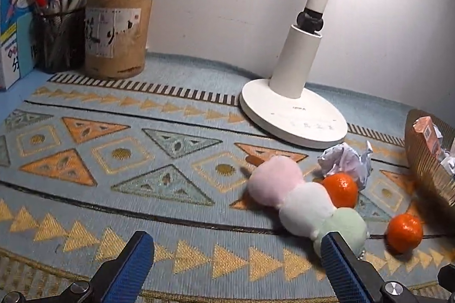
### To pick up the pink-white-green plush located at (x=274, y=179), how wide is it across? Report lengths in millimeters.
33 millimetres

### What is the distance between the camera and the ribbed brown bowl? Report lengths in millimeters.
226 millimetres

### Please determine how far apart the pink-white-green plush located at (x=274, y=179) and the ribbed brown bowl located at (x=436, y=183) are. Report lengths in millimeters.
195 millimetres

